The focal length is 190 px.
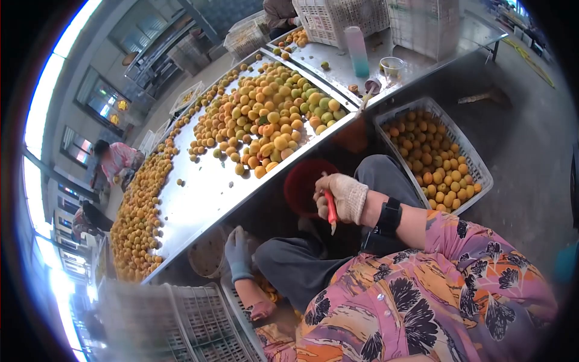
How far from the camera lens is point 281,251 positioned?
46.8 centimetres

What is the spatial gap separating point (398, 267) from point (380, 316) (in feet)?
0.251

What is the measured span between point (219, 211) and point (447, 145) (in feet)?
3.294

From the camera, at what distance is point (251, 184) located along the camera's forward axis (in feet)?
2.149

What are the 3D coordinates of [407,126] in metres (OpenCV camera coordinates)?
(0.462, -0.264, 0.693)

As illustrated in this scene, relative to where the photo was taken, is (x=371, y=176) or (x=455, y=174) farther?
(x=455, y=174)

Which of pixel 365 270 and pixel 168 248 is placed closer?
pixel 365 270

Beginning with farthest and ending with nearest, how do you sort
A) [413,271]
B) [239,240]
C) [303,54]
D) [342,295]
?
[303,54] → [239,240] → [342,295] → [413,271]

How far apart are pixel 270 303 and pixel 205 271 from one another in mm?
603

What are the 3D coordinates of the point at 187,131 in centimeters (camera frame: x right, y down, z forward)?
(-78.9, -37.7, 105.8)

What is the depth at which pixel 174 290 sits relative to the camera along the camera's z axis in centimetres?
47.9

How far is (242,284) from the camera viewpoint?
34.5 cm

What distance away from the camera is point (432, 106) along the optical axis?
2.089 feet

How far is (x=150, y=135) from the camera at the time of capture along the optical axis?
1.890 metres

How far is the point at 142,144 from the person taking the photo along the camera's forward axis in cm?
204.9

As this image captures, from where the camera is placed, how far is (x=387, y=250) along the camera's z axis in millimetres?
277

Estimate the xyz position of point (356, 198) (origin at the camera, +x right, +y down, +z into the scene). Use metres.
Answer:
(0.089, 0.019, 0.300)

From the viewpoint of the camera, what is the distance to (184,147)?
3.153 ft

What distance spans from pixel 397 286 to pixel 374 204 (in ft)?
0.452

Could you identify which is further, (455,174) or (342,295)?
(455,174)

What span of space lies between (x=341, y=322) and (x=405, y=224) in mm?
180

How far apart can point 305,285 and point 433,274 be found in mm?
327

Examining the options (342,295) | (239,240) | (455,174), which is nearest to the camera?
(342,295)
